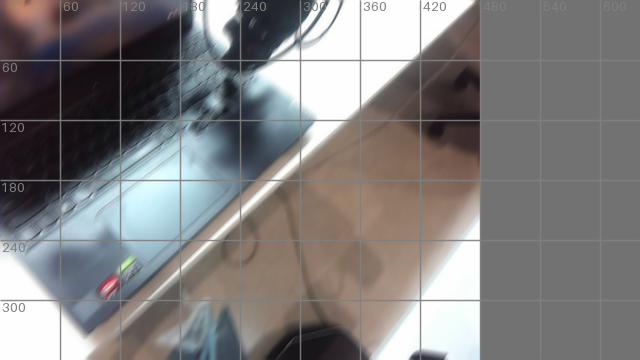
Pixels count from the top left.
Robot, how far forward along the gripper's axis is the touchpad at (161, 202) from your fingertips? In the gripper's forward direction, the gap from the tips to the touchpad at (161, 202) measures 24.3 cm.
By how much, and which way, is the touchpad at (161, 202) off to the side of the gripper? The horizontal offset in the image from the tool tip to the touchpad at (161, 202) is 8.4 cm left.
